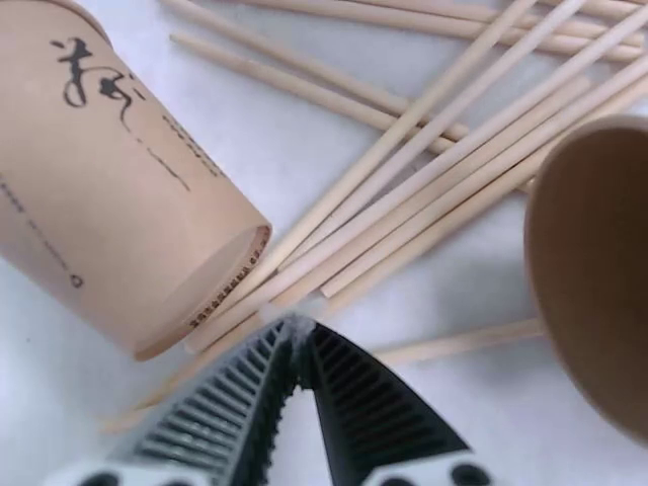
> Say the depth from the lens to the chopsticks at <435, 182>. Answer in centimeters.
roughly 14.5 cm
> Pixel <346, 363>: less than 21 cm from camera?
yes
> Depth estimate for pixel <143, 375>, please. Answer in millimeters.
roughly 153 mm
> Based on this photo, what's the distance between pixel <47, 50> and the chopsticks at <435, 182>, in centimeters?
roughly 11.1 cm
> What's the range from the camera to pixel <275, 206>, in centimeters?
roughly 16.0 cm
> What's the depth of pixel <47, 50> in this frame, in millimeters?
roughly 110 mm
